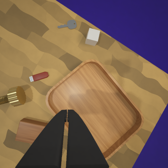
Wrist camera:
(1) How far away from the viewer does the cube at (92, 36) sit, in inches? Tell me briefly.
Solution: Estimated at 10.2 inches.
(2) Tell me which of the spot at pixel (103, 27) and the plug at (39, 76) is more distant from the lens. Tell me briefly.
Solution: The spot at pixel (103, 27) is the more distant one.
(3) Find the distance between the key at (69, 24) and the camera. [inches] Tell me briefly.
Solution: 10.8 inches, roughly.
